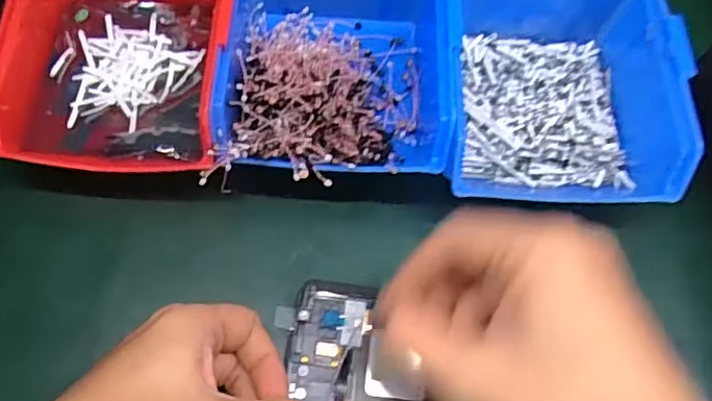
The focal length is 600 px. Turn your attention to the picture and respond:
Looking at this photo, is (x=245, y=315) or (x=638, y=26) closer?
(x=245, y=315)

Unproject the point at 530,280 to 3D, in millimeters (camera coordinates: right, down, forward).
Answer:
(62, 29, 222)

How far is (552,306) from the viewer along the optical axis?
219 millimetres

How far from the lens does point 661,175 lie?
33.9 centimetres

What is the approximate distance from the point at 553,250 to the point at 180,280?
0.211 metres

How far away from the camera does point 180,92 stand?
0.343 m

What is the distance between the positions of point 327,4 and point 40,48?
18.1 centimetres

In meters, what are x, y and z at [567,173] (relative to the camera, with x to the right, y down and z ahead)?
(0.123, -0.016, 0.364)

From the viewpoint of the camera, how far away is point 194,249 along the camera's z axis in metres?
0.348

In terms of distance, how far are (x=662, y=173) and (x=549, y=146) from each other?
0.063m

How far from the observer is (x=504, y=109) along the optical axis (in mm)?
383

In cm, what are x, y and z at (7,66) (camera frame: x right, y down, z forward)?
(-18.7, -7.2, 31.1)

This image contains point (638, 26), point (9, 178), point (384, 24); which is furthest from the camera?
point (384, 24)

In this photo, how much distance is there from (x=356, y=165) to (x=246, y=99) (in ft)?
0.229

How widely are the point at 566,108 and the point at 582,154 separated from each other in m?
0.032

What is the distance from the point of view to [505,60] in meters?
0.396

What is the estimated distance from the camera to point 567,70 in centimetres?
39.7

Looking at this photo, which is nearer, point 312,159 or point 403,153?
point 312,159

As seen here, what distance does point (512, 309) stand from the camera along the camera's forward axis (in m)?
0.226

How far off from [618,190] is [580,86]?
0.074 meters

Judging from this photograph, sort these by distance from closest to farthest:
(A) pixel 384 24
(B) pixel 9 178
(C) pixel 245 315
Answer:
(C) pixel 245 315 → (B) pixel 9 178 → (A) pixel 384 24

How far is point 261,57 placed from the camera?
0.348 metres

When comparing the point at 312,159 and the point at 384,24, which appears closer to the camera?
the point at 312,159
